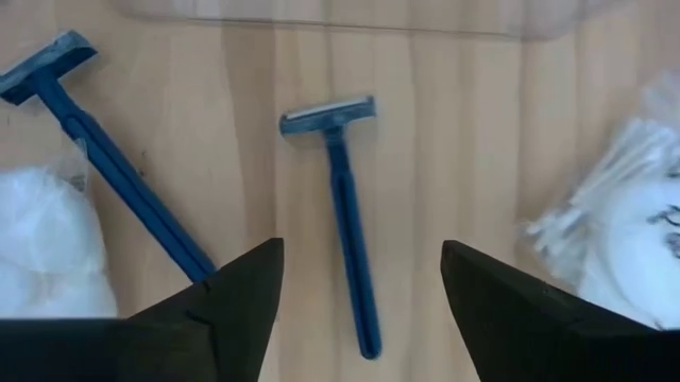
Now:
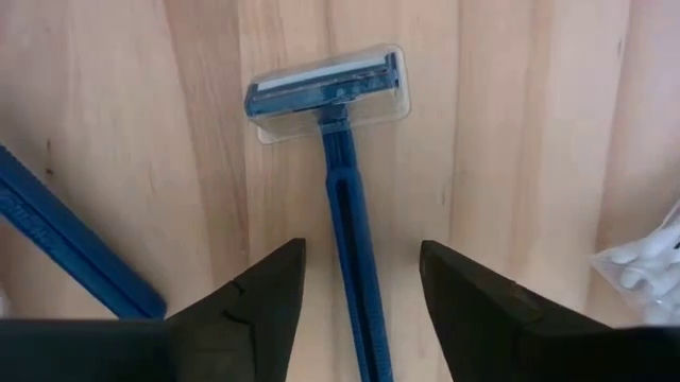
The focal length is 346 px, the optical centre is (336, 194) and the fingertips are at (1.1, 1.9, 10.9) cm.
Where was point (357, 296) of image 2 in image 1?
[354, 272]
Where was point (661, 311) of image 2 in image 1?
[559, 267]
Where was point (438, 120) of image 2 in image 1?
[403, 135]
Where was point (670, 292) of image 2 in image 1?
[564, 252]
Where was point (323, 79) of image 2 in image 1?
[328, 111]
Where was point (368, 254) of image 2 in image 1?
[359, 235]
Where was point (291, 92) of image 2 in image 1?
[308, 119]
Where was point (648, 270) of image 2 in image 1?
[549, 238]
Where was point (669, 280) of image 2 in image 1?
[562, 244]
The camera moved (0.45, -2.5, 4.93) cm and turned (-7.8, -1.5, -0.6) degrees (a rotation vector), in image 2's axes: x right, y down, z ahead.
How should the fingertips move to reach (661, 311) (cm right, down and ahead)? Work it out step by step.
Match in image 1: (559, 267)
Lens distortion: small
Without the rotation = (559, 267) rotated by (7.8, 1.5, 0.6) degrees = (567, 222)
Parallax in x = 567 − 661 = -94 px
Pixels from centre = 567 − 336 = 231 px
Depth = (focal length × move right − pixels from centre × move ahead) / parallax = (346 × 0.45 − 231 × 4.93) / (-94) = (155.7 − 1138.83) / (-94) = -983.13 / (-94) = 10.5 cm
Right of the camera = (x − centre x) × depth / focal length = (661 − 336) × 10.5 / 346 = 9.9 cm
Down from the camera = (y − centre y) × depth / focal length = (311 − 194) × 10.5 / 346 = 3.6 cm
From the fingertips = (right, down, depth) − fingertips = (9.9, 3.6, 10.5) − (1.1, 1.9, 10.9) = (8.8, 1.7, -0.4) cm
Between the fingers? no
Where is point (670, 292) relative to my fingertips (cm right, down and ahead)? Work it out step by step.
Match in image 1: (564, 252)
Lens distortion: small
Without the rotation = (564, 252) rotated by (7.8, 1.5, 0.6) degrees = (574, 207)
Parallax in x = 574 − 670 = -96 px
Pixels from centre = 574 − 336 = 238 px
Depth = (focal length × move right − pixels from centre × move ahead) / parallax = (346 × 0.45 − 238 × 4.93) / (-96) = (155.7 − 1173.34) / (-96) = -1017.64 / (-96) = 10.6 cm
Right of the camera ≈ 10.4 cm
Down from the camera ≈ 3.0 cm
From the fingertips = (right, down, depth) − fingertips = (10.4, 3.0, 10.6) − (1.1, 1.9, 10.9) = (9.3, 1.1, -0.3) cm
Between the fingers? no
